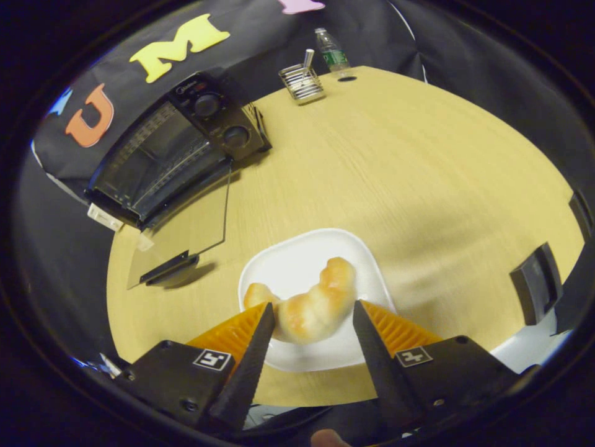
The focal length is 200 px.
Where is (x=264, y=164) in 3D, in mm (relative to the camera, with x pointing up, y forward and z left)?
(106, 301, 53)

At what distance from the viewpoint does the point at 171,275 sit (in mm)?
219

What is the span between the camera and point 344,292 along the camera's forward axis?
0.15m

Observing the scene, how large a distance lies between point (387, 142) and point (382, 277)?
19.5 centimetres

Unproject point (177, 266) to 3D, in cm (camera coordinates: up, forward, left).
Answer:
(-6.1, 21.6, 15.6)

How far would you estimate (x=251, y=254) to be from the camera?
0.740 feet

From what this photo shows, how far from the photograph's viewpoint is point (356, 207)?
0.655 ft

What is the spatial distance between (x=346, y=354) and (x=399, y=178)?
20.7cm

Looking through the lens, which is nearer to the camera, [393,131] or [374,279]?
[374,279]

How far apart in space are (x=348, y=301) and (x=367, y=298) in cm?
2.0

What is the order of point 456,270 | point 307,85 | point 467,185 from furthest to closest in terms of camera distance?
1. point 307,85
2. point 467,185
3. point 456,270

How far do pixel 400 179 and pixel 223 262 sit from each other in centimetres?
24.1

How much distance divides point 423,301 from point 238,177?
1.050 ft

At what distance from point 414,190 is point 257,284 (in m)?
0.19

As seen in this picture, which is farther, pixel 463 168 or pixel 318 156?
pixel 318 156

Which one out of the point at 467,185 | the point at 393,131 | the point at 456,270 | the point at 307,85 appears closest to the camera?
the point at 456,270

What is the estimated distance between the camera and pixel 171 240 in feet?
1.04

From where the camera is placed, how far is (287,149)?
29.8cm

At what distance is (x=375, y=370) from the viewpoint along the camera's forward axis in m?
0.07

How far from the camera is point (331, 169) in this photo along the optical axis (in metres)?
0.24

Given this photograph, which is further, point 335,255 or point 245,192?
point 245,192

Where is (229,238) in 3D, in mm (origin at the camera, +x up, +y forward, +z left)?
(-22, 254, 92)

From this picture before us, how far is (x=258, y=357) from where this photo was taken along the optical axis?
8.6cm
